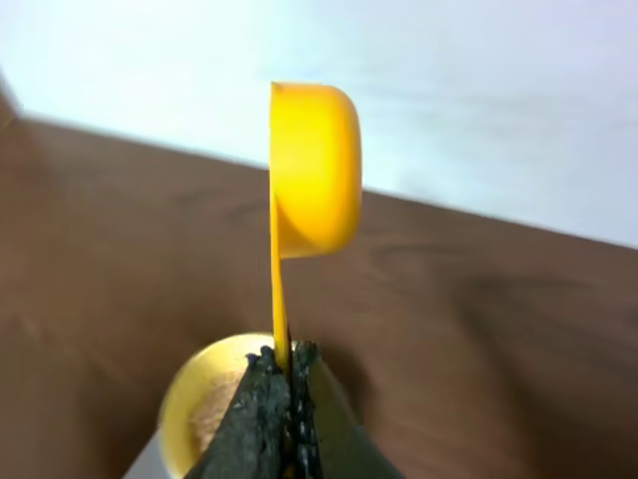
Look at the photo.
Where along the depth axis is the point at [344, 57], counting from the camera? 461 millimetres
How far back from the lens is the point at [122, 234]? 560 millimetres
Is the separation between the scoop at [317, 168] and the camera under 80 millimetres? Nope
Work out which of the point at [525, 52] and the point at [11, 256] is closer to the camera. The point at [525, 52]
More than 800 millimetres between the camera and the point at [215, 331]? Nope
How far is the point at [9, 249] from me, looking through this camera? 557 millimetres
What's the as-the-crow-flies distance from the point at [215, 331] to the point at [11, 256]? 338 millimetres
